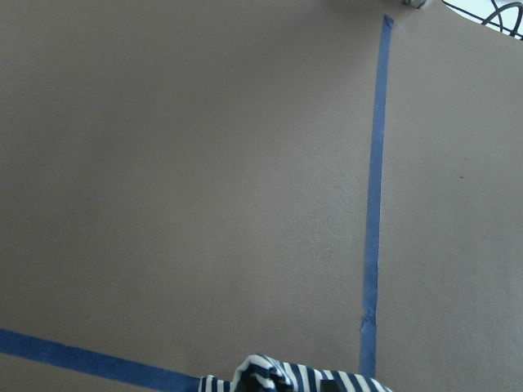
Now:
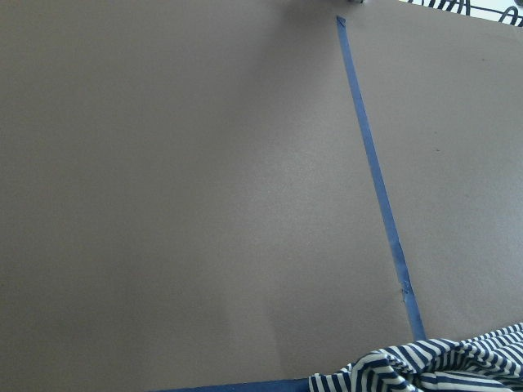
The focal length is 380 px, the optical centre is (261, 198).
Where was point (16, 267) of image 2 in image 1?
out of view
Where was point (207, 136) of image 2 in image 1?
[196, 96]
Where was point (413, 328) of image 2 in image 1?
[361, 365]
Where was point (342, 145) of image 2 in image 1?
[345, 144]
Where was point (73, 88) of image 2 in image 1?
[77, 18]
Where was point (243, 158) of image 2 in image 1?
[226, 126]
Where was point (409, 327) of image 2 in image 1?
[357, 362]
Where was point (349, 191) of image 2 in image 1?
[336, 192]
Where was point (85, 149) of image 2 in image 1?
[63, 76]
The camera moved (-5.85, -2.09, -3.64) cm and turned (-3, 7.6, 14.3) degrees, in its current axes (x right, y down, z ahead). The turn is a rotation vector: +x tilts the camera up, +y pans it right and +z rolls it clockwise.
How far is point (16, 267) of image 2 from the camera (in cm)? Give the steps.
In image 1: out of view, so can't triangulate
Estimated depth ≈ 22.2 cm
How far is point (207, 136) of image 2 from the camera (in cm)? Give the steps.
In image 1: (196, 96)
Lens distortion: small
With the camera's turn undone = (196, 96) rotated by (3, -7.6, -14.3) degrees = (114, 97)
Shift in x = 114 - 207 = -93 px
Pixels from centre = 114 - 261 = -147 px
Depth = (focal length × move right - pixels from centre × move ahead) / shift = (380 × (-5.85) - (-147) × (-3.64)) / (-93) = (-2223 - 535.08) / (-93) = -2758.08 / (-93) = 29.7 cm
